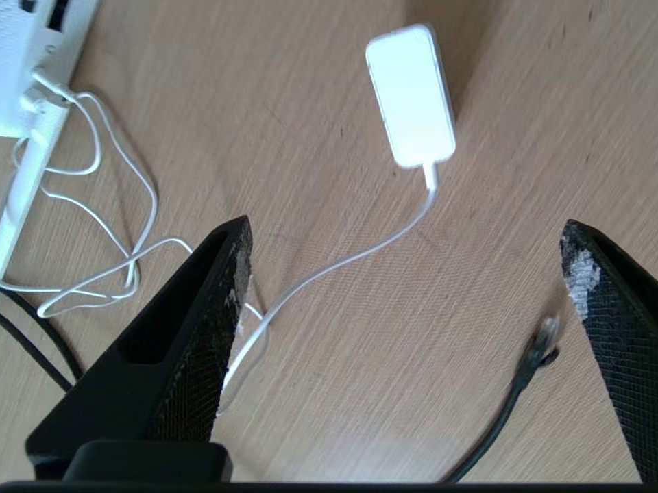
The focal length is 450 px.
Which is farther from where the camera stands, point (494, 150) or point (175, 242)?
point (175, 242)

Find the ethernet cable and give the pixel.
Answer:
(513, 396)

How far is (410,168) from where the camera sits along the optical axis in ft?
0.848

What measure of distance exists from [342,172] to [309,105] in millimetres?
46

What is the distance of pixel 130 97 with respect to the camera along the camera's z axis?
1.042 ft

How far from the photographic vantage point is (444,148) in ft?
0.663

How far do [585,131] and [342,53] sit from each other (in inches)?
5.63

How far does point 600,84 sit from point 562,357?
149 mm

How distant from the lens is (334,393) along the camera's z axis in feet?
0.973

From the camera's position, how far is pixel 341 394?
0.968 feet

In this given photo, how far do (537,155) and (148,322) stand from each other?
21.7 centimetres

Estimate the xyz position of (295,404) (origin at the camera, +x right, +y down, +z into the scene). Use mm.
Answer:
(-22, 109, 309)

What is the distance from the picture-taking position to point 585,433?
9.75 inches

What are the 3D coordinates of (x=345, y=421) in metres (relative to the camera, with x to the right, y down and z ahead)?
(0.012, 0.117, 0.297)

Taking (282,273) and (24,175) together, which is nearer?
(282,273)

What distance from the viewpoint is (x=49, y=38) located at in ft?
0.997

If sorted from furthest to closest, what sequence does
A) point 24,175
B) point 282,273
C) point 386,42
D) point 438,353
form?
1. point 24,175
2. point 282,273
3. point 438,353
4. point 386,42

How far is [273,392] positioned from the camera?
1.028ft
